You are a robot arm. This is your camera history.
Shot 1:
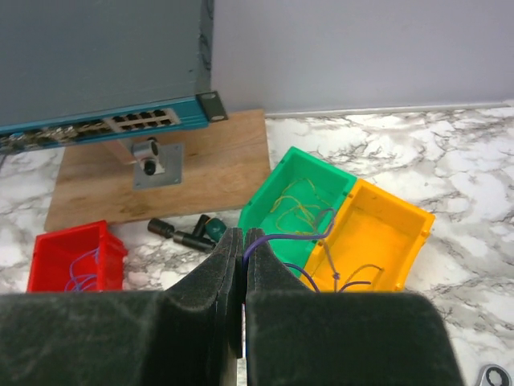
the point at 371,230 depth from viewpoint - 518 millimeters
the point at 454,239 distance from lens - 498 millimeters
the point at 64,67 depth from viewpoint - 327 millimeters
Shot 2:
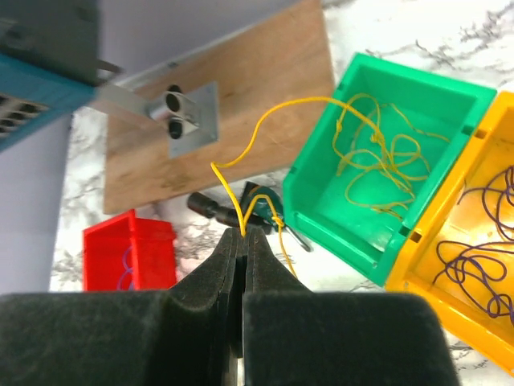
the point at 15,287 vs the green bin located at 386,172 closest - the green bin located at 386,172
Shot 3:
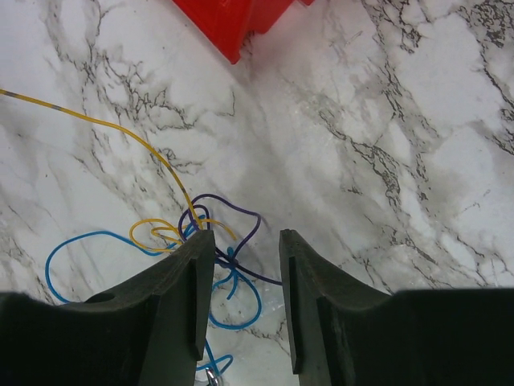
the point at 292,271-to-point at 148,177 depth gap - 94 millimeters
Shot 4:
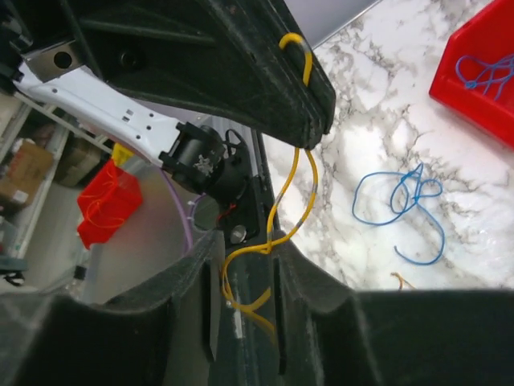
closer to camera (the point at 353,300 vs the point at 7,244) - the point at 353,300
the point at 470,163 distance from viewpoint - 328 millimeters
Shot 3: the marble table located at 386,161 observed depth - 172 millimeters
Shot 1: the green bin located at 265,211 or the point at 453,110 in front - the green bin located at 265,211
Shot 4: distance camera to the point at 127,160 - 817 millimeters
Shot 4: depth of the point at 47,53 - 105 millimeters
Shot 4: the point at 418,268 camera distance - 313 millimeters
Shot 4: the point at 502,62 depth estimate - 344 millimeters
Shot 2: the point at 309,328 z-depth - 31 millimeters
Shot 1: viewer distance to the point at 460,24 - 488 millimeters
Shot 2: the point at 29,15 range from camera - 119 millimeters
